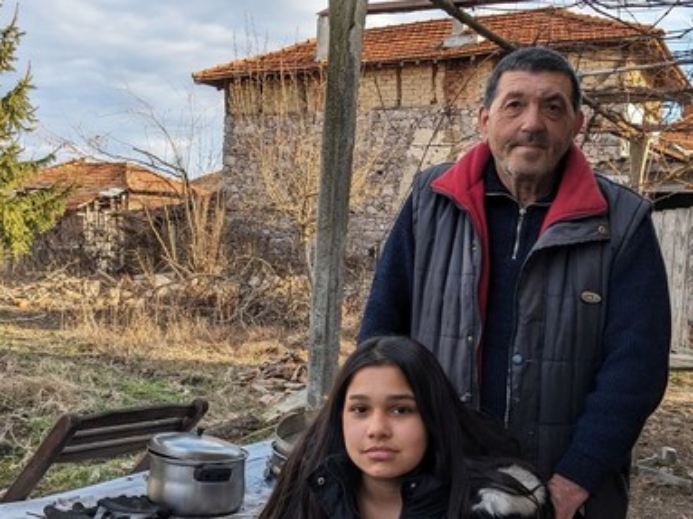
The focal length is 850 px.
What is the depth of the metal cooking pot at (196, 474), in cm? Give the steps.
Edges: (147, 476), (245, 476)
Real size ≈ 29.2 cm
Size in the image = 245 − 147 = 98 px
Distance from the camera = focal length × real size ÷ size in the image = 850 × 29.2 ÷ 98 = 253.3 cm
